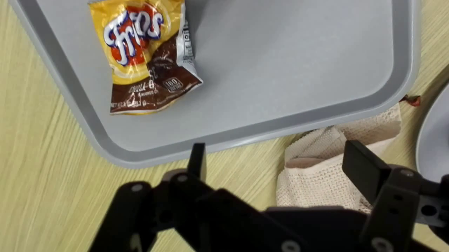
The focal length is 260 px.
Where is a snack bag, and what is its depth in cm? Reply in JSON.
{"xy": [141, 25], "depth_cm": 26.3}
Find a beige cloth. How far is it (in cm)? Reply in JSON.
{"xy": [314, 183], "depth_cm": 30.2}
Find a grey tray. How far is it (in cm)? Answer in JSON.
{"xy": [307, 62], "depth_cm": 30.1}
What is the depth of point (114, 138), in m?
0.360
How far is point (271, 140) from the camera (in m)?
0.350
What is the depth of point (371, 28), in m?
0.282
